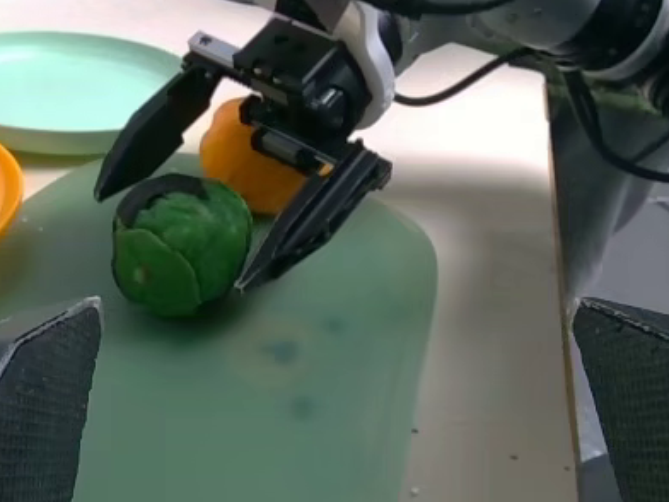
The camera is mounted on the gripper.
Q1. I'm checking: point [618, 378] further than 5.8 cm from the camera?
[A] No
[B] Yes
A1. B

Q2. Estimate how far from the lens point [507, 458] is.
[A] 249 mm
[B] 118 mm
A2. A

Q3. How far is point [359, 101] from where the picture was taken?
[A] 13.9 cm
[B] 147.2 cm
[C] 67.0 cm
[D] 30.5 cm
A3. D

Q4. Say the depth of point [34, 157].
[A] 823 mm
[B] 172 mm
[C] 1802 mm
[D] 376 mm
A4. D

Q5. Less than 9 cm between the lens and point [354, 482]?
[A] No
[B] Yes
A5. A

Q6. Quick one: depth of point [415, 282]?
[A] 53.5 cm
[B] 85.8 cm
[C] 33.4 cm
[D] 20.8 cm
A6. C

